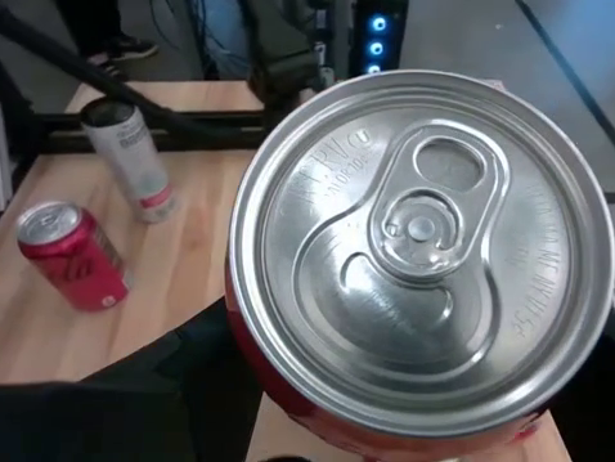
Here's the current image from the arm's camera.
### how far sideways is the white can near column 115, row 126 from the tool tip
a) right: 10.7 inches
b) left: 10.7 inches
b

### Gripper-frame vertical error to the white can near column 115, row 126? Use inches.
up: 0.1 inches

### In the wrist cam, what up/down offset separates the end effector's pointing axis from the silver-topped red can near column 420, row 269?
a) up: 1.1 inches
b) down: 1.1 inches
a

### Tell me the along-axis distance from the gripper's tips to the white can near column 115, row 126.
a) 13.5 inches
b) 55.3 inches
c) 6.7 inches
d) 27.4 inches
a

